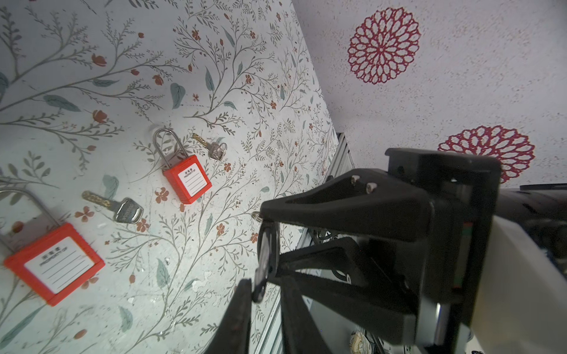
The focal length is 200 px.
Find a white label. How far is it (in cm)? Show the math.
Pixel: (62, 263)
Opposite edges: (47, 249), (72, 281)
Apparent size = sqrt((72 - 47)**2 + (281 - 249)**2) = 41 px
True size ~ 3.0 cm
Distance = focal length * true size / apparent size = 200 * 3.0 / 41 = 14.6 cm
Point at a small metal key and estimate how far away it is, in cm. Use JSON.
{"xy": [127, 209], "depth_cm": 20.5}
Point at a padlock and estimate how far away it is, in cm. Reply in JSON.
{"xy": [187, 178], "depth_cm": 23.8}
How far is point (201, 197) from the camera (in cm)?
27.2
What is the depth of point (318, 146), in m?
0.564
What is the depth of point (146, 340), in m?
0.210
